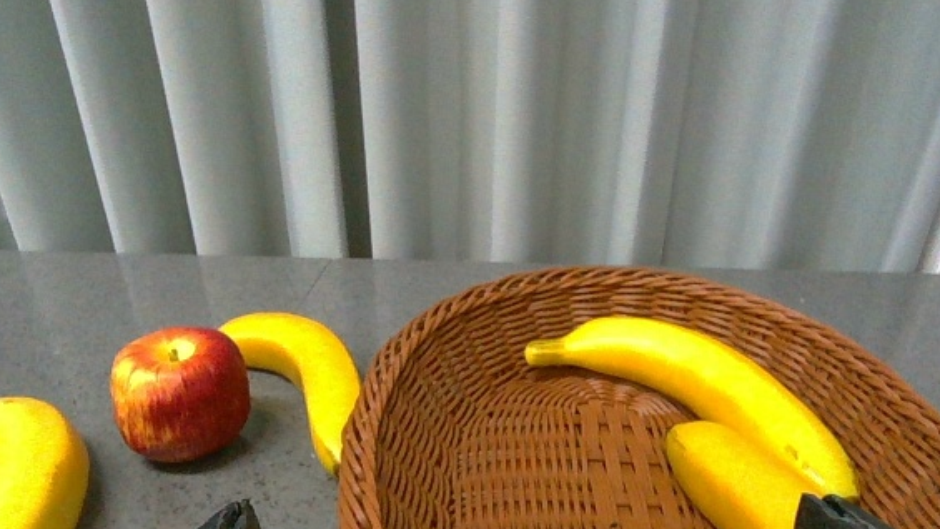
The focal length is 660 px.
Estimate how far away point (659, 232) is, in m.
0.639
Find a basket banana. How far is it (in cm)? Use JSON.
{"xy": [679, 361], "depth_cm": 37.1}
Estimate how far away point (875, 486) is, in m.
0.302
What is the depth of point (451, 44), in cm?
56.7
